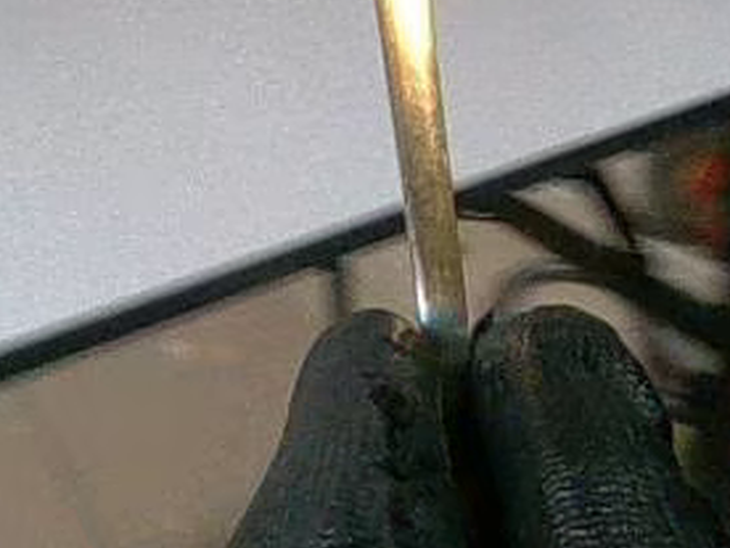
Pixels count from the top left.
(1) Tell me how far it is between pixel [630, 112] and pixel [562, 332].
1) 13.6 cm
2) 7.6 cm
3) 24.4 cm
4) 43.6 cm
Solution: 4) 43.6 cm
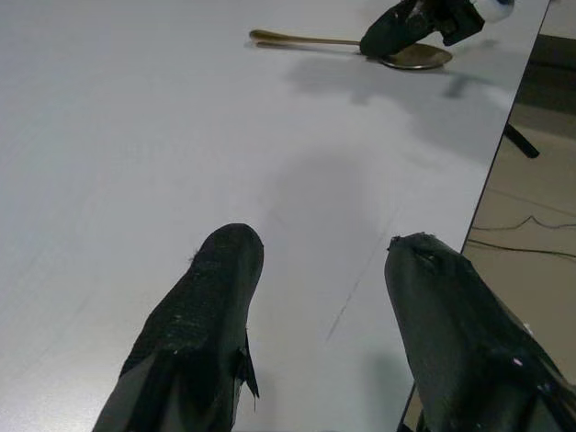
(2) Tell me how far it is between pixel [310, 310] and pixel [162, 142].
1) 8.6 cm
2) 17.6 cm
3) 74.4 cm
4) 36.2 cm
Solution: 2) 17.6 cm
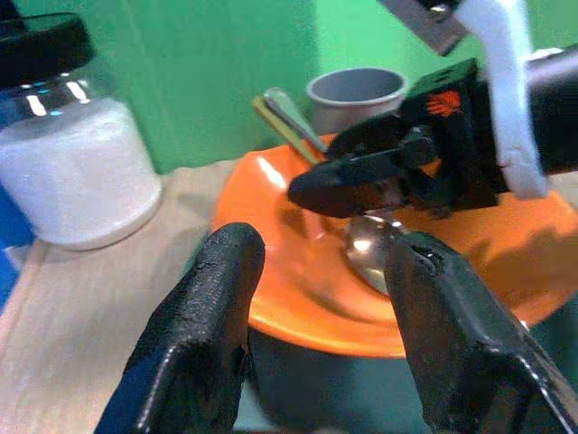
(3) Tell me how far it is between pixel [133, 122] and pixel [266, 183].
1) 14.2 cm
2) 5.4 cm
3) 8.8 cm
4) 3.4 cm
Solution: 1) 14.2 cm
